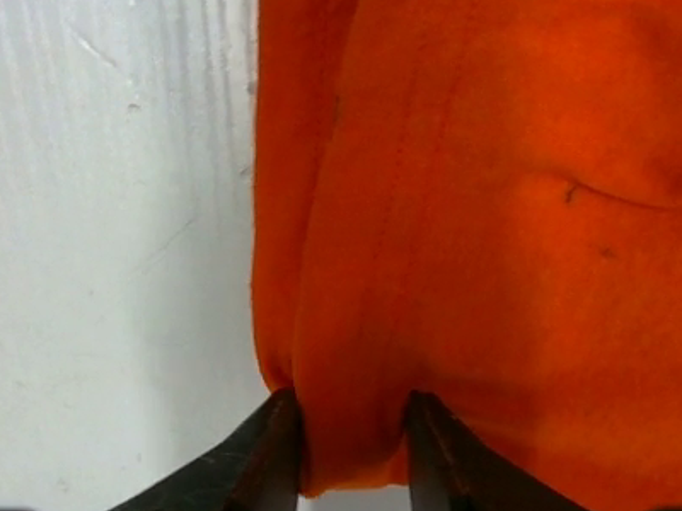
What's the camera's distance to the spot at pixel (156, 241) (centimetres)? 14.8 centimetres
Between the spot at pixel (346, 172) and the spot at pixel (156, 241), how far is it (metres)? 0.048 metres
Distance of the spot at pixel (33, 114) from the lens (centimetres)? 14.5 centimetres
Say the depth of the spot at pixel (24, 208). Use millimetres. 150 millimetres
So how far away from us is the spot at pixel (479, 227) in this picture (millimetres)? 127 millimetres
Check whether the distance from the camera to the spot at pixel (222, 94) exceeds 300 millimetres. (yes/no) no
